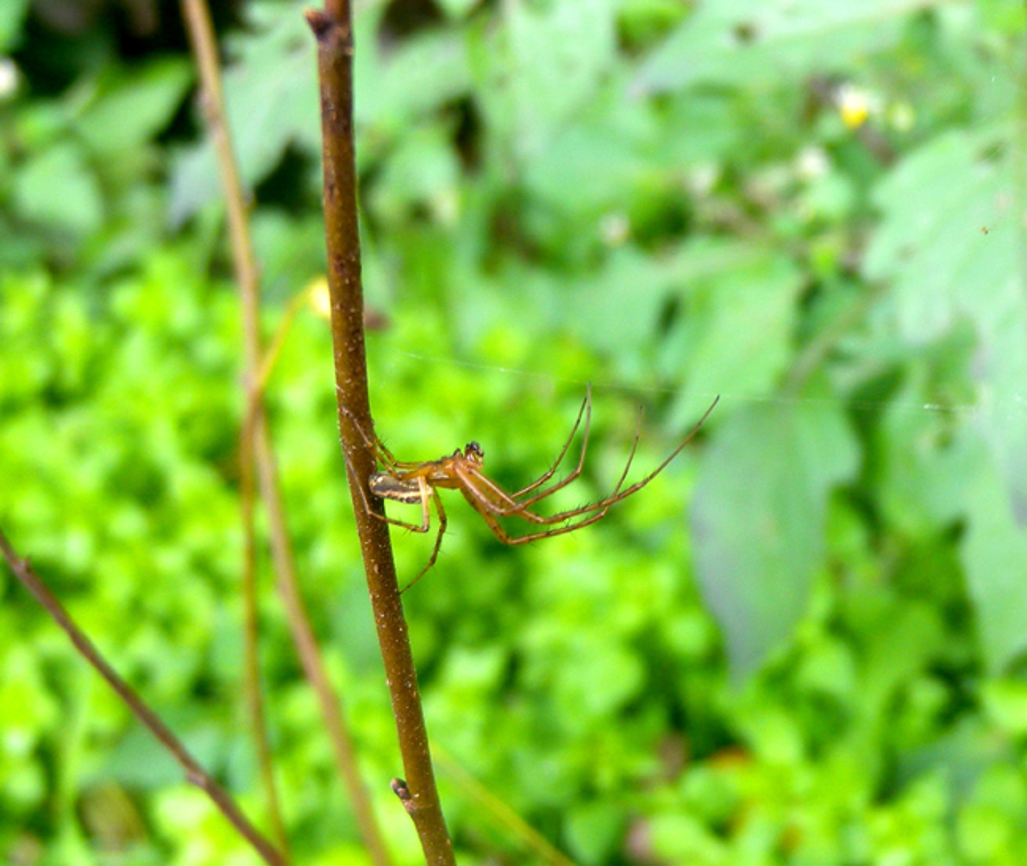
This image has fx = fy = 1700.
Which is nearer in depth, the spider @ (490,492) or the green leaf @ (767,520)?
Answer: The spider.
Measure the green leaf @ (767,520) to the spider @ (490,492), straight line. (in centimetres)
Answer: 16.1cm.
